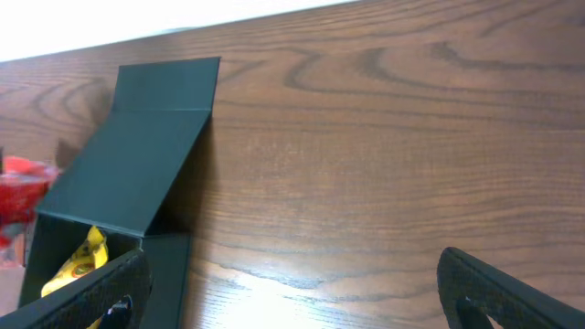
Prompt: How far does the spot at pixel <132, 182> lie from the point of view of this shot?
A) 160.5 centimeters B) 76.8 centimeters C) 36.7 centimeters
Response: C) 36.7 centimeters

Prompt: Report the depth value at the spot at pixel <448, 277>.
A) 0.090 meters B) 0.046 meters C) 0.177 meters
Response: A) 0.090 meters

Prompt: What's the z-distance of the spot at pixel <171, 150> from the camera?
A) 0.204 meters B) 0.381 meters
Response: B) 0.381 meters

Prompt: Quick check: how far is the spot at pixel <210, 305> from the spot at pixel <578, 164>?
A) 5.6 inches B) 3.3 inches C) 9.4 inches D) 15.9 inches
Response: D) 15.9 inches

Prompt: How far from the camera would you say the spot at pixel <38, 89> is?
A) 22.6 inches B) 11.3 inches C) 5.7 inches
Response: A) 22.6 inches

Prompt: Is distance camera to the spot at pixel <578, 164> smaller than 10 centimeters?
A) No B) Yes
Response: A) No

